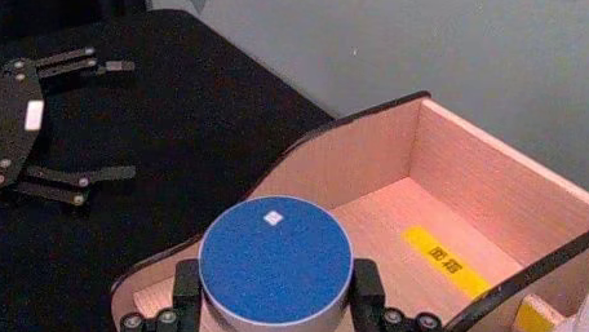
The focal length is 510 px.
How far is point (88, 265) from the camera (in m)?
0.36
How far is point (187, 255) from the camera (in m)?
0.25
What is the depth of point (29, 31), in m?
0.83
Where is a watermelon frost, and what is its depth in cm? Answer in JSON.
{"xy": [275, 271], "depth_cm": 15.0}
